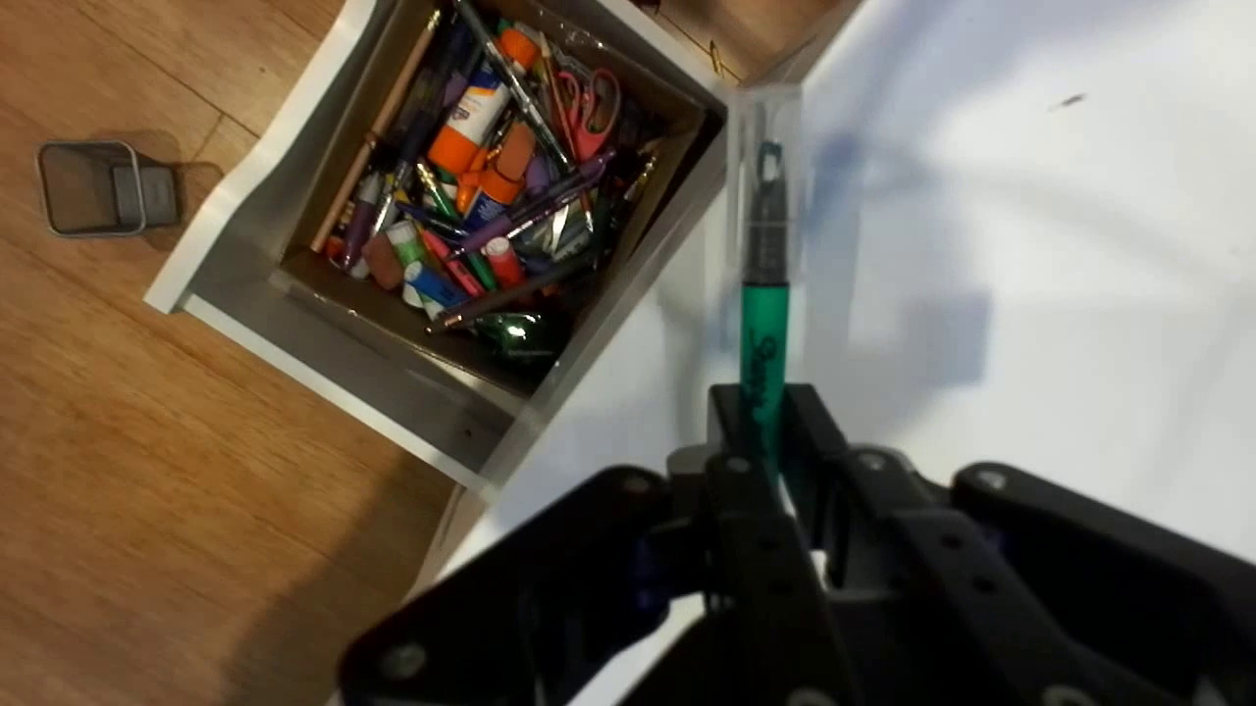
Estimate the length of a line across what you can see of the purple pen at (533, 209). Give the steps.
Physical size ≈ 12.3 cm
Edge pixels: (458, 257), (607, 164)
Size in the image = sqrt((607 - 458)^2 + (257 - 164)^2) = 176 px
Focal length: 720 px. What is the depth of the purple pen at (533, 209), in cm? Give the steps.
Depth = focal length * physical size / size in the image = 720 * 12.3 / 176 = 50.3 cm
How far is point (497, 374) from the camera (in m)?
0.513
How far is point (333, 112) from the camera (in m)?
0.462
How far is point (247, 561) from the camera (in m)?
0.956
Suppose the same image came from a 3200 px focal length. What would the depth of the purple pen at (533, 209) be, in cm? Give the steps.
Depth = focal length * physical size / size in the image = 3200 * 12.3 / 176 = 223.6 cm
